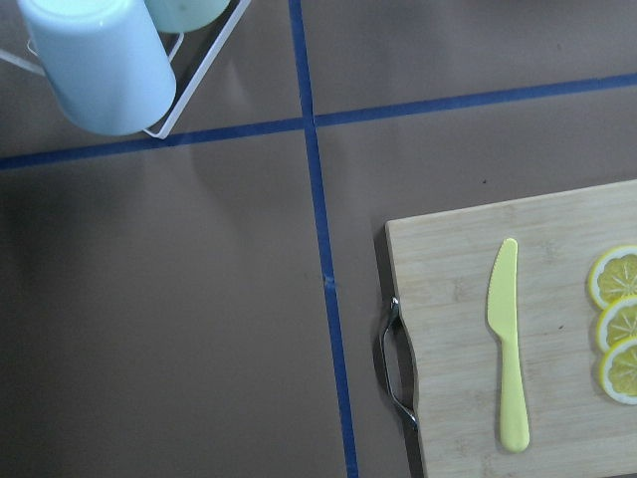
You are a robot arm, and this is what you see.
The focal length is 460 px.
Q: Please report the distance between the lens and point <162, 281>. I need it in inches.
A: 15.4 in
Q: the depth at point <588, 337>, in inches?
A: 14.7 in
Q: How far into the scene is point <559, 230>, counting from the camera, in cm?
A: 36.9 cm
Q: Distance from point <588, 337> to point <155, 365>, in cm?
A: 36.0 cm
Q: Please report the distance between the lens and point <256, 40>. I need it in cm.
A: 37.6 cm
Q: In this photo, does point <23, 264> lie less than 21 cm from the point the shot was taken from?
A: Nope
